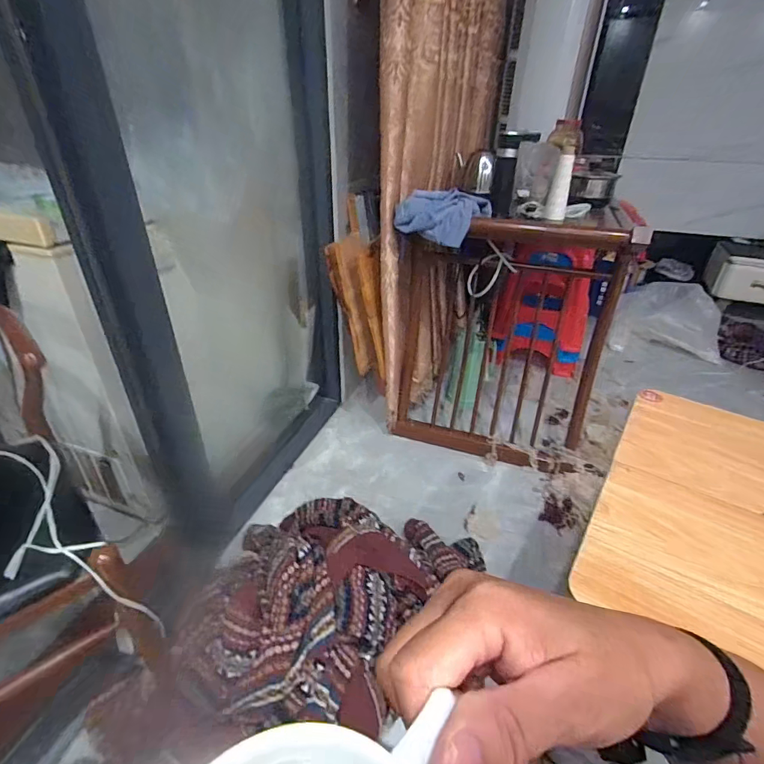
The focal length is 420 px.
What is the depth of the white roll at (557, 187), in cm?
95.3
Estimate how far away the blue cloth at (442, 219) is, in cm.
101.1
